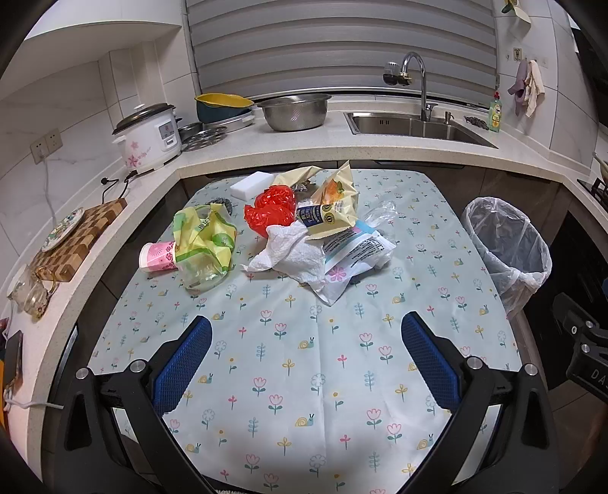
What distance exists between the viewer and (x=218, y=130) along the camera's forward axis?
837 mm

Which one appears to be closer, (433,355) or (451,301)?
(433,355)

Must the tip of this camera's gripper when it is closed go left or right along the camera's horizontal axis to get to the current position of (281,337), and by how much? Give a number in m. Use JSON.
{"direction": "left", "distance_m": 0.029}

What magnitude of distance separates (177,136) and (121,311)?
66.7 centimetres

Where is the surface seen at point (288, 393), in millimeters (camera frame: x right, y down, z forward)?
(-18, 163, 224)

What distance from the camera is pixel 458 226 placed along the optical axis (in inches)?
15.32

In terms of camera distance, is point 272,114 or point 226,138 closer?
point 272,114

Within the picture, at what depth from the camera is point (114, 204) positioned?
1.516ft

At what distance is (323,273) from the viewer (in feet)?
0.994

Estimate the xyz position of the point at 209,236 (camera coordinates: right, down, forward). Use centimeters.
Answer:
(-16.8, -1.8, 38.9)

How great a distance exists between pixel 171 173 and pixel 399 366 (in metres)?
0.747

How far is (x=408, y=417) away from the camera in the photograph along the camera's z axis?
181mm

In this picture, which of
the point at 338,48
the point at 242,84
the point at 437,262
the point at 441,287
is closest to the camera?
the point at 441,287

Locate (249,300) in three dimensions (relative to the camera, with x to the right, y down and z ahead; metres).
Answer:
(-0.081, 0.079, 0.329)

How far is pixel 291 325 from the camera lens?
0.292 metres

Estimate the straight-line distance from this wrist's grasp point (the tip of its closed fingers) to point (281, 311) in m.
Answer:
0.190

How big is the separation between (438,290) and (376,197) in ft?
0.862

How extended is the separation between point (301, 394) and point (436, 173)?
2.213ft

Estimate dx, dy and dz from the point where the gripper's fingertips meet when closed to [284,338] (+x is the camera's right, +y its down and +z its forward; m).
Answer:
(-0.025, 0.081, 0.148)

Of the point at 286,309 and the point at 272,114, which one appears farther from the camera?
the point at 272,114

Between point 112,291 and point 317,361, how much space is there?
1.595 feet

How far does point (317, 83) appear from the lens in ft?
3.100

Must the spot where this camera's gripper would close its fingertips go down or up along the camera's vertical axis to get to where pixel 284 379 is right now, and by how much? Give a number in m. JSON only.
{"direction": "down", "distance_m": 0.117}

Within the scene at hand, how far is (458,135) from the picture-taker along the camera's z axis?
2.654 ft

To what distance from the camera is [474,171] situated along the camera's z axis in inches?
22.75

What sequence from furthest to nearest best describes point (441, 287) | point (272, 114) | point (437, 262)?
point (272, 114) > point (437, 262) > point (441, 287)

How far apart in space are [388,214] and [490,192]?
607 millimetres
